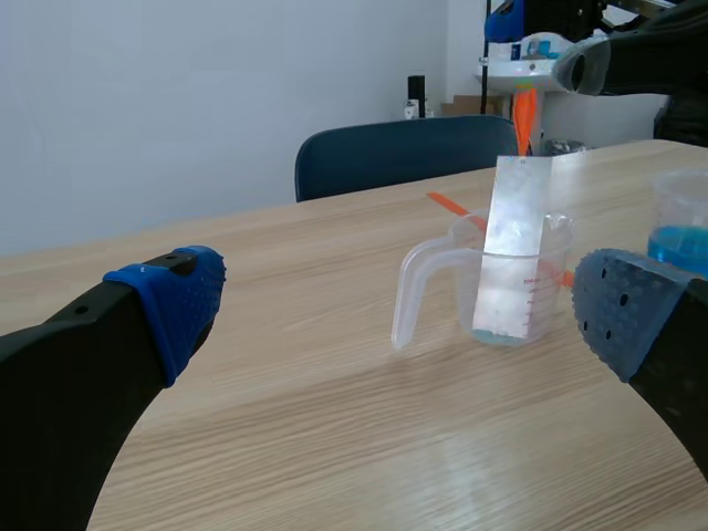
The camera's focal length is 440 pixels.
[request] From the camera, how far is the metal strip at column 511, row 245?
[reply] 34.8 cm
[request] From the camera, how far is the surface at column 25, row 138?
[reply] 106.2 cm
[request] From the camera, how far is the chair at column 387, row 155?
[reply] 79.0 cm
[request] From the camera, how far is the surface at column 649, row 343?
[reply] 8.5 cm
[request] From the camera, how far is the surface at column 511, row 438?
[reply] 26.9 cm
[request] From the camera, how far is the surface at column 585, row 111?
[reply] 243.0 cm
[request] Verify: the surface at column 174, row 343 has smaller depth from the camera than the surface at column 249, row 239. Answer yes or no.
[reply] yes
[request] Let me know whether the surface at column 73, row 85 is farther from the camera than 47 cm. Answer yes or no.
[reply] yes
